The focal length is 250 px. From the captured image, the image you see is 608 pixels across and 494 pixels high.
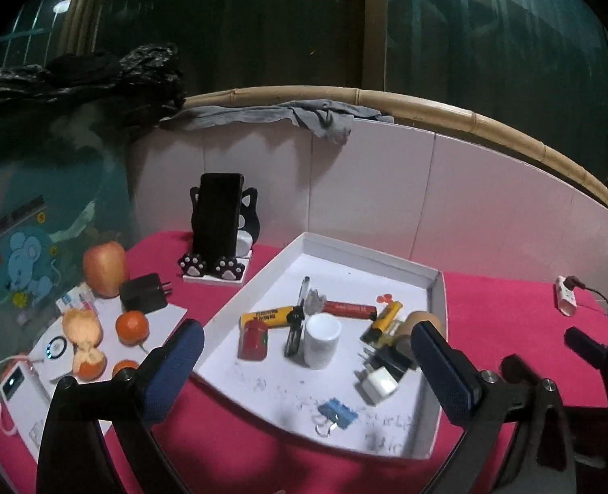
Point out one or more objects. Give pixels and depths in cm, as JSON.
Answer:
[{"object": "white cup", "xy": [321, 341], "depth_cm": 22.1}, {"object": "red tube", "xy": [350, 310], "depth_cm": 31.9}, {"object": "yellow lighter", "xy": [385, 318], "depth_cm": 29.7}, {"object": "white charger", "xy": [377, 385], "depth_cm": 20.8}, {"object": "blue clip", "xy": [337, 414], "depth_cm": 19.6}, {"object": "black plug", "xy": [144, 293], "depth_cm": 28.0}]

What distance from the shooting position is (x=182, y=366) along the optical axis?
0.264ft

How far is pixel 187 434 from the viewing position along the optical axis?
16.8 centimetres

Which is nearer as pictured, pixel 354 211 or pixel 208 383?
pixel 208 383

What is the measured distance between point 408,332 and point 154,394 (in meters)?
0.248

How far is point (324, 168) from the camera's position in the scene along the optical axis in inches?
15.32

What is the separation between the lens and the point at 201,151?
0.402 meters

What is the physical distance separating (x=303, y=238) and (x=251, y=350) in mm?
241

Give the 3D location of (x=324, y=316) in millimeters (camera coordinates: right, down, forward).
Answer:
(21, 70, 245)

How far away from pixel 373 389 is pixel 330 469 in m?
0.091

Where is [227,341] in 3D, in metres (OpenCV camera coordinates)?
(-0.091, 0.112, 0.274)

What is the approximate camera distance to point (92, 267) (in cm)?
27.0

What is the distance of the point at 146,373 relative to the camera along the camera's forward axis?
62 mm

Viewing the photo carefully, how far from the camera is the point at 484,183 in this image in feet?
1.132

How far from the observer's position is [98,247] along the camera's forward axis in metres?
0.285

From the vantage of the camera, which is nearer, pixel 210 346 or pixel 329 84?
pixel 210 346

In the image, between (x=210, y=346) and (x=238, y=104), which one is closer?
(x=210, y=346)

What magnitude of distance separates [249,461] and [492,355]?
0.330 meters
